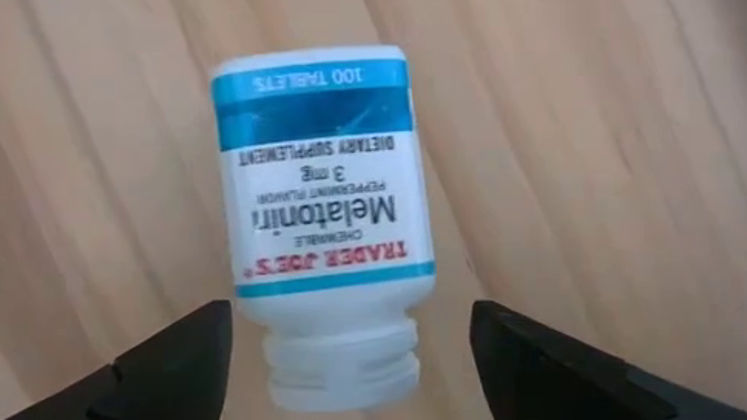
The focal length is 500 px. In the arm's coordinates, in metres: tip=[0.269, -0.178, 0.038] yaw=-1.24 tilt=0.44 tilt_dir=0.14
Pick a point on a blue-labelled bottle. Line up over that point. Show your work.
Blue-labelled bottle: pixel (324, 223)
Spot straight below the gripper: (357, 318)
Error right in the image ≈ -0.008 m
Error up in the image ≈ 0.019 m
Image right, in the arm's axes = (cos(yaw), sin(yaw)) = (cos(-1.24), sin(-1.24)) = (0.325, -0.946)
Image up, in the arm's axes = (-sin(yaw), cos(yaw)) = (0.946, 0.325)
Move = error right · image right + error up · image up = -0.008 · (0.325, -0.946) + 0.019 · (0.946, 0.325) = (0.015, 0.014) m
New position = tip + move = (0.269, -0.178) + (0.015, 0.014) = (0.284, -0.164) m
Length of the move = √(0.015² + 0.014²) = 0.021 m
Lined up before moving (within 0.02 m)? 0.021 ≥ 0.02, so no
